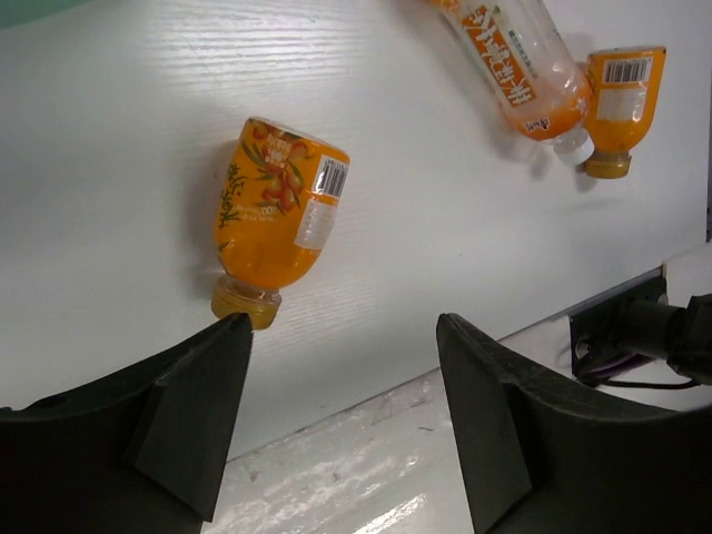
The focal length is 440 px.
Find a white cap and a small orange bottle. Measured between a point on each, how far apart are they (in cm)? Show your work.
White cap: at (574, 147), depth ≈ 37.8 cm
Small orange bottle: at (274, 213), depth ≈ 23.4 cm
Difference across the image ≈ 24.7 cm
Depth difference = 37.8 − 23.4 = 14.4 cm
Straight-line distance = √(difference across the image² + depth difference²) = √(24.7² + 14.4²) = 28.6 cm
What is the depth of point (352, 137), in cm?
31.2
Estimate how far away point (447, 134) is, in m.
0.36
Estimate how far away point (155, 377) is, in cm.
8.8
